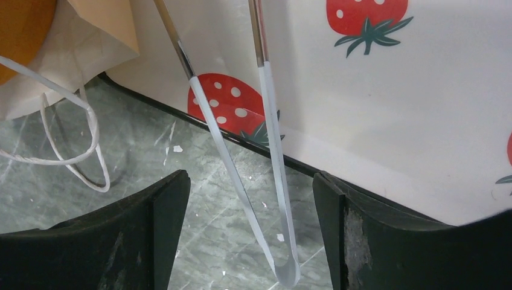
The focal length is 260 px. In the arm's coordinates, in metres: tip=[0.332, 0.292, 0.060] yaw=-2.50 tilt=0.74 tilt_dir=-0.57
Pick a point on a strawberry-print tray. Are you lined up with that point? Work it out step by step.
Strawberry-print tray: at (392, 66)
Where the gripper would land if lowered vertically: (270, 159)
Error right in the image ≈ 0.076 m
Error up in the image ≈ 0.063 m
Image right, in the arm's axes = (cos(yaw), sin(yaw)) = (cos(-2.50), sin(-2.50)) = (-0.801, -0.598)
Image up, in the arm's axes = (-sin(yaw), cos(yaw)) = (0.598, -0.801)
Move = error right × image right + error up × image up = 0.076 × (-0.801, -0.598) + 0.063 × (0.598, -0.801) = (-0.023, -0.096) m
Target = tip + move = (0.332, 0.292) + (-0.023, -0.096) = (0.309, 0.196) m
Distance to move = √((-0.023)² + (-0.096)²) = 0.099 m
Lined up (within 0.02 m)? 0.099 ≥ 0.02, so no
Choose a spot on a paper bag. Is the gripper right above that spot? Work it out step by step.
Paper bag: at (91, 43)
Where the gripper would land if lowered vertically: (270, 159)
Error right in the image ≈ -0.156 m
Error up in the image ≈ 0.088 m
Image right, in the arm's axes = (cos(yaw), sin(yaw)) = (cos(-2.50), sin(-2.50)) = (-0.801, -0.598)
Image up, in the arm's axes = (-sin(yaw), cos(yaw)) = (0.598, -0.801)
Move = error right × image right + error up × image up = -0.156 × (-0.801, -0.598) + 0.088 × (0.598, -0.801) = (0.178, 0.023) m
Target = tip + move = (0.332, 0.292) + (0.178, 0.023) = (0.510, 0.315) m
Distance to move = √(0.178² + 0.023²) = 0.179 m
Lined up (within 0.02 m)? 0.179 ≥ 0.02, so no
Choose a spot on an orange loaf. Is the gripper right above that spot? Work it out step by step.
Orange loaf: at (25, 14)
Where the gripper would land if lowered vertically: (270, 159)
Error right in the image ≈ -0.205 m
Error up in the image ≈ 0.110 m
Image right, in the arm's axes = (cos(yaw), sin(yaw)) = (cos(-2.50), sin(-2.50)) = (-0.801, -0.598)
Image up, in the arm's axes = (-sin(yaw), cos(yaw)) = (0.598, -0.801)
Move = error right × image right + error up × image up = -0.205 × (-0.801, -0.598) + 0.110 × (0.598, -0.801) = (0.230, 0.034) m
Target = tip + move = (0.332, 0.292) + (0.230, 0.034) = (0.562, 0.326) m
Distance to move = √(0.230² + 0.034²) = 0.232 m
Lined up (within 0.02 m)? 0.232 ≥ 0.02, so no
